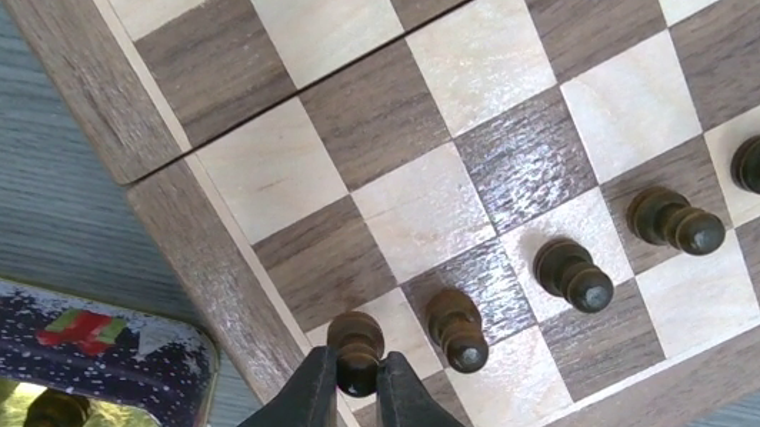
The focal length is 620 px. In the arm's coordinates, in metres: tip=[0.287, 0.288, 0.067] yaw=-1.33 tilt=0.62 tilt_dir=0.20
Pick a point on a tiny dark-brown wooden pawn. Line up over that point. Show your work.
Tiny dark-brown wooden pawn: at (452, 313)
Going straight down, the gripper lands at: (354, 363)
Gap right in the picture ≈ 0.026 m
Gap up in the picture ≈ 0.007 m
Picture right, in the arm's axes = (cos(yaw), sin(yaw)) = (cos(-1.33), sin(-1.33)) = (0.238, -0.971)
Picture up, in the arm's axes = (-sin(yaw), cos(yaw)) = (0.971, 0.238)
Move = gap right × picture right + gap up × picture up = 0.026 × (0.238, -0.971) + 0.007 × (0.971, 0.238) = (0.013, -0.024) m
Goal = tip + move = (0.287, 0.288) + (0.013, -0.024) = (0.300, 0.264) m
Distance to move = √(0.013² + (-0.024)²) = 0.027 m
Lined up to begin with (within 0.02 m)? 0.027 ≥ 0.02, so no
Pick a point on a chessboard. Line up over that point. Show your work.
Chessboard: at (582, 92)
Going straight down, the gripper lands at: (354, 363)
Gap right in the picture ≈ 0.060 m
Gap up in the picture ≈ 0.065 m
Picture right, in the arm's axes = (cos(yaw), sin(yaw)) = (cos(-1.33), sin(-1.33)) = (0.238, -0.971)
Picture up, in the arm's axes = (-sin(yaw), cos(yaw)) = (0.971, 0.238)
Move = gap right × picture right + gap up × picture up = 0.060 × (0.238, -0.971) + 0.065 × (0.971, 0.238) = (0.077, -0.043) m
Goal = tip + move = (0.287, 0.288) + (0.077, -0.043) = (0.364, 0.245) m
Distance to move = √(0.077² + (-0.043)²) = 0.088 m
Lined up to begin with (within 0.02 m)? 0.088 ≥ 0.02, so no
